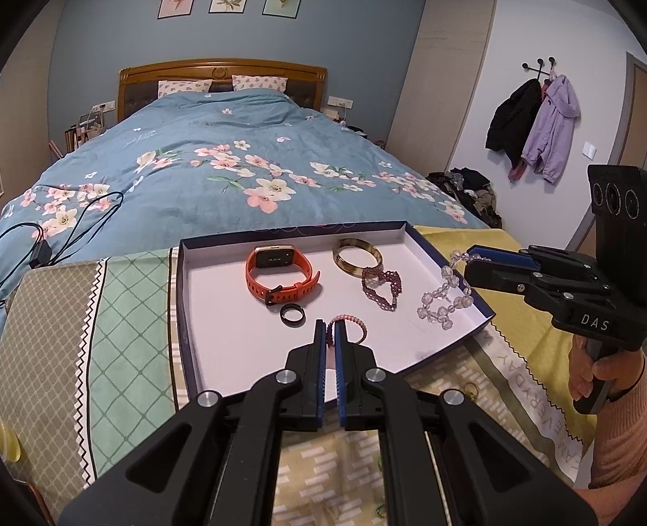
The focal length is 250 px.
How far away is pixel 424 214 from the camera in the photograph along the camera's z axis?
0.68 metres

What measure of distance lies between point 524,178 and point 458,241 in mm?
1450

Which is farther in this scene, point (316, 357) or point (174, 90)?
point (174, 90)

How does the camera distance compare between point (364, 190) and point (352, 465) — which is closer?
point (352, 465)

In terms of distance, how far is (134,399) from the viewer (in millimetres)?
127

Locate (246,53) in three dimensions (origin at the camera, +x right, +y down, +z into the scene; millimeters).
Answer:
(-646, -1734, 1478)

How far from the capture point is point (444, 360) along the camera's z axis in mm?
217

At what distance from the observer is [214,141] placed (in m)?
0.70

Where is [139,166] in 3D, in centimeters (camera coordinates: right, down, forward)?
(-55.0, -28.5, 56.5)

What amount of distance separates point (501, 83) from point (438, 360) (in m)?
2.06

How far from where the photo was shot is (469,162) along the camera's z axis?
162.5 centimetres

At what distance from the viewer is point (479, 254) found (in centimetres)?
15.6

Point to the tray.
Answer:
[185,309]

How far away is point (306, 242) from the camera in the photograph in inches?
11.69

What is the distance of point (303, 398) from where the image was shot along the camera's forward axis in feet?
0.24

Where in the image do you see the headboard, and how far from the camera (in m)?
(222,76), 1.483 m

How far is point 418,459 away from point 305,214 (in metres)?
0.49

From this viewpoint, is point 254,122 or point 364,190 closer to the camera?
point 364,190

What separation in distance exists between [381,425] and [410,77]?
285.6 centimetres
